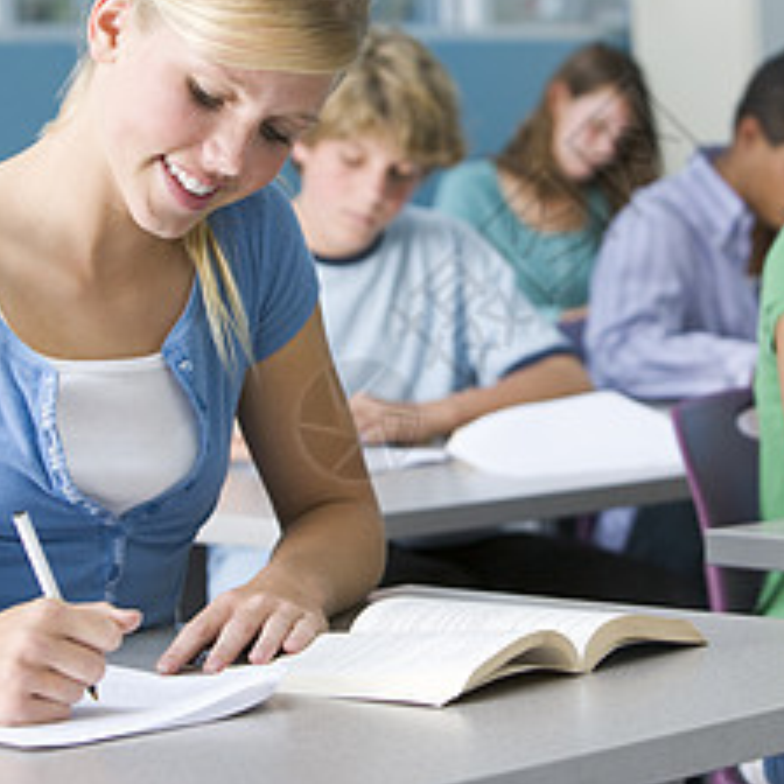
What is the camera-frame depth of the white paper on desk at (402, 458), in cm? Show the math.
Edges: (365, 461), (449, 454)
Real span across the view ~ 11.0 cm
Apparent span = sqrt((449 - 365)**2 + (461 - 454)**2) = 84 px
Focal length ~ 2250 px
Distance from the camera = focal length * real span / apparent span = 2250 * 11.0 / 84 = 294.6 cm
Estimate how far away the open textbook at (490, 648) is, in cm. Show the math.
Edges: (278, 691), (704, 638)
Real span across the view ~ 29.2 cm
Apparent span = sqrt((704 - 278)**2 + (691 - 638)**2) = 429 px
Distance from the camera = focal length * real span / apparent span = 2250 * 29.2 / 429 = 153.1 cm
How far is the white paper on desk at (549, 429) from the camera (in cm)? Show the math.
Edges: (445, 445), (676, 435)
Real span across the view ~ 29.9 cm
Apparent span = sqrt((676 - 445)**2 + (445 - 435)**2) = 231 px
Distance from the camera = focal length * real span / apparent span = 2250 * 29.9 / 231 = 291.2 cm
